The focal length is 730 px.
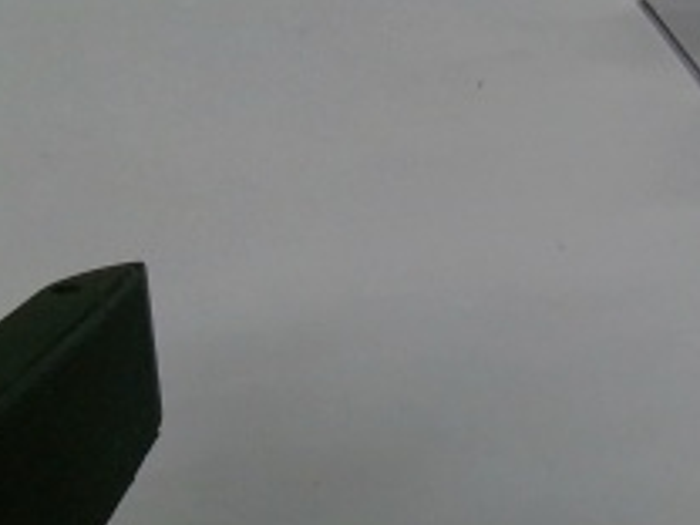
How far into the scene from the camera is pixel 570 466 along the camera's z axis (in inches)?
6.13

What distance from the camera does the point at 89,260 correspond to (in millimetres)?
174

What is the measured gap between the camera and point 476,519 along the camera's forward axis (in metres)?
0.15

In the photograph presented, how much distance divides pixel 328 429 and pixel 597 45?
17.0 cm

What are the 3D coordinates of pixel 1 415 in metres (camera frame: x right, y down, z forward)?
(-0.031, 0.014, 0.068)

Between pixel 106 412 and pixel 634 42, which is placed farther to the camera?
pixel 634 42

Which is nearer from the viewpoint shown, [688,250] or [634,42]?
[688,250]

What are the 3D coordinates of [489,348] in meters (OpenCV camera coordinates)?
(0.034, 0.020, 0.171)

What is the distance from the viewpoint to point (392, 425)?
157 mm

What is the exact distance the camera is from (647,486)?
15.4 centimetres

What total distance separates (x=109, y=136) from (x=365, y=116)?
6.9cm

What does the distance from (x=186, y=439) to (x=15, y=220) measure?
0.07 meters

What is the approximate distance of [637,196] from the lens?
207 millimetres

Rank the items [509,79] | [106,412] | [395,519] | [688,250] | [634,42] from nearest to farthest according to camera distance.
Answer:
[106,412] → [395,519] → [688,250] → [509,79] → [634,42]

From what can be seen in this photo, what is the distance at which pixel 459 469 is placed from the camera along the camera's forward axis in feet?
0.50

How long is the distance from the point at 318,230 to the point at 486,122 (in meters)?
0.07

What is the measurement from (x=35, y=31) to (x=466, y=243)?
0.14 m

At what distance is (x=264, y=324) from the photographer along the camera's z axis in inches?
6.64

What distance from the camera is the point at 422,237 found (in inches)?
7.43

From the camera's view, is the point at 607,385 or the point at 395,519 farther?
the point at 607,385

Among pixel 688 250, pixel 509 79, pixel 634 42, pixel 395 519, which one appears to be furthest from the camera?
pixel 634 42

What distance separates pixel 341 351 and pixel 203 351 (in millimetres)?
30

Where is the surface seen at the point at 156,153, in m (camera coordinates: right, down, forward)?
(-0.049, -0.028, 0.195)
